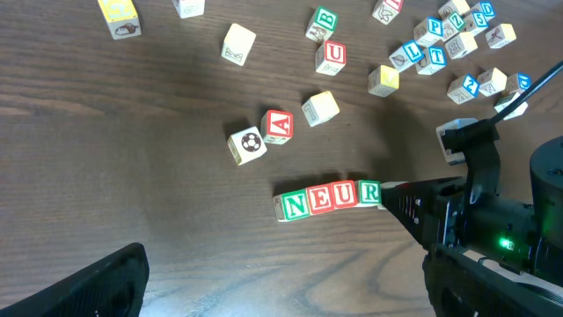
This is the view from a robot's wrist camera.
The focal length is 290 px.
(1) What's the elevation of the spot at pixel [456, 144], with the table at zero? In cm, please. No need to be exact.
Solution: Measured up from the table, the spot at pixel [456, 144] is at 13 centimetres.
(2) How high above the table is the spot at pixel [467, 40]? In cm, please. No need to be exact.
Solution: Relative to the table, the height of the spot at pixel [467, 40] is 3 centimetres.
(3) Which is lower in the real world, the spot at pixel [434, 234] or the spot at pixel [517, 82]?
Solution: The one that's lower is the spot at pixel [517, 82].
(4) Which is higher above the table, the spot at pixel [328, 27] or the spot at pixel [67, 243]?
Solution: Of the spot at pixel [328, 27] and the spot at pixel [67, 243], the spot at pixel [328, 27] is higher.
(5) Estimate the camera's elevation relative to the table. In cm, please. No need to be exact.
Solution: The camera is 32 centimetres above the table.
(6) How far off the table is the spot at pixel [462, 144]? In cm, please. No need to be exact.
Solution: Relative to the table, the height of the spot at pixel [462, 144] is 14 centimetres.
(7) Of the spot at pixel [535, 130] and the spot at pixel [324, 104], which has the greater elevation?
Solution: The one that's higher is the spot at pixel [324, 104].
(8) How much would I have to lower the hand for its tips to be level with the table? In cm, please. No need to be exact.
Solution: The fingertips are 22 centimetres off the table.
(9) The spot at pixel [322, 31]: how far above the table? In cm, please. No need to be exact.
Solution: Measured up from the table, the spot at pixel [322, 31] is at 2 centimetres.
